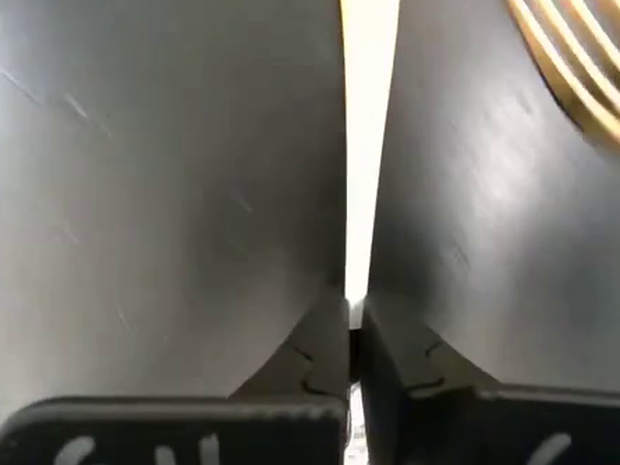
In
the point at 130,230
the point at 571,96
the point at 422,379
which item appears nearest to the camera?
the point at 422,379

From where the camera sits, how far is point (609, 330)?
11.1 cm

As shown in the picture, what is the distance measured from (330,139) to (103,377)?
0.303 feet

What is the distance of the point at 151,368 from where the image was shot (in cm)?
12.5

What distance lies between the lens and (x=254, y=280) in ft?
0.38

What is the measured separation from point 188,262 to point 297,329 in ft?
0.15

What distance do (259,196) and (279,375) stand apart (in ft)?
0.18

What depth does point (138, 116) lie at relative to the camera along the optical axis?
110 mm

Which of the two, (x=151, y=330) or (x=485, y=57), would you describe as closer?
(x=485, y=57)

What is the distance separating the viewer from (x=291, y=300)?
4.56 inches

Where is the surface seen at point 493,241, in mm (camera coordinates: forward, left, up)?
(110, -44, -2)

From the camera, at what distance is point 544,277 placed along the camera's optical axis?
110 millimetres

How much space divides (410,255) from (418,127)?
0.03 metres

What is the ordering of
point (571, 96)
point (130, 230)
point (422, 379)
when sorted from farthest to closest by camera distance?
point (130, 230) > point (571, 96) > point (422, 379)

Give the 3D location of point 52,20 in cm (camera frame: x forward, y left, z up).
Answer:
(10.9, 6.4, 5.2)

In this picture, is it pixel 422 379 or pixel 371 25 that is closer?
pixel 422 379

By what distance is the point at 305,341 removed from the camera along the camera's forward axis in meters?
0.08

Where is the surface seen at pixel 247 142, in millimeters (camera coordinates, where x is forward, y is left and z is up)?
(109, 15, 22)

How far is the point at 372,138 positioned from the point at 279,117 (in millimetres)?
22

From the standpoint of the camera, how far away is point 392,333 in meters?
0.08

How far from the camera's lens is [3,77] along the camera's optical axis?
0.11 metres

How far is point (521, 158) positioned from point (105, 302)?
11.2 centimetres

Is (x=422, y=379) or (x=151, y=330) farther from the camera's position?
(x=151, y=330)
